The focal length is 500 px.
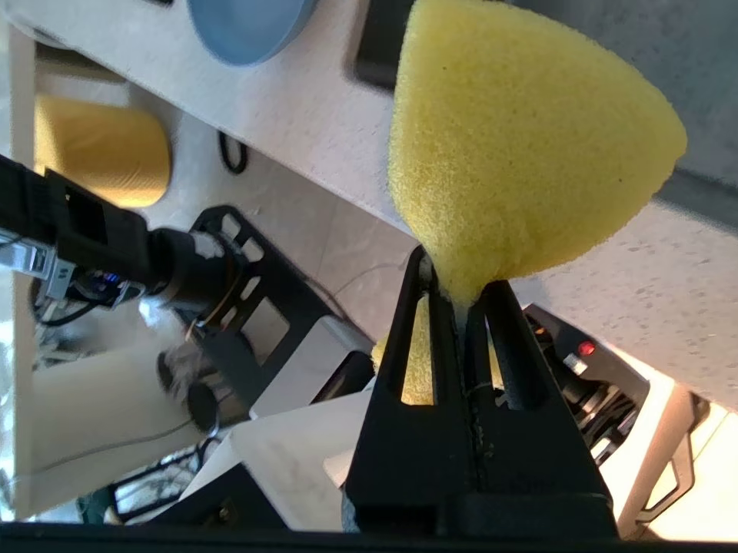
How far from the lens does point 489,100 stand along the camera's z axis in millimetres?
86

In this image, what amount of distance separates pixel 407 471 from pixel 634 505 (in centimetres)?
117.8

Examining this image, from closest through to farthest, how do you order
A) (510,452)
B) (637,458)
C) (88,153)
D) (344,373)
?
(510,452) < (344,373) < (637,458) < (88,153)

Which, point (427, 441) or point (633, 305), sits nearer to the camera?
point (427, 441)

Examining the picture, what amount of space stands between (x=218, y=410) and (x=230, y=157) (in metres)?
0.985

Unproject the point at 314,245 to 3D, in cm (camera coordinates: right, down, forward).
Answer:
(-19.3, -11.1, 182.0)

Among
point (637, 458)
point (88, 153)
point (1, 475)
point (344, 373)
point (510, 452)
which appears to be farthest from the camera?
point (88, 153)

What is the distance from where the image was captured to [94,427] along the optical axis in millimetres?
1583

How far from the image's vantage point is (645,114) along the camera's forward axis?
8.9 centimetres

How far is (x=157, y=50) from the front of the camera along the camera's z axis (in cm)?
64.5

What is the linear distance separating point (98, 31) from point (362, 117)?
524mm

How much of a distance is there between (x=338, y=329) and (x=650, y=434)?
0.763m

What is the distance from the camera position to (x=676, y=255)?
29.6cm

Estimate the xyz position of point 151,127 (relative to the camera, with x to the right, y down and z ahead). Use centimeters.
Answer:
(-93.0, -64.2, 221.3)

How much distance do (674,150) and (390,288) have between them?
1.529m

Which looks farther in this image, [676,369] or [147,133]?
[147,133]

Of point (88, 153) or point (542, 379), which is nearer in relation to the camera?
point (542, 379)

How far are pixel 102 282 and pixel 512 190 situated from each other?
45.9cm

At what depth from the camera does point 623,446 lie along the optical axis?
38.58 inches

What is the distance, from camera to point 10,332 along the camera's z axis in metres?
1.255

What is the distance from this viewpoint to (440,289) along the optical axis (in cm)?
10.1

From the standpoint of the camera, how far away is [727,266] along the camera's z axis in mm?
279

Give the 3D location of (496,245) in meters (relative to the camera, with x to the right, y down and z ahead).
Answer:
(0.024, -0.006, 0.094)
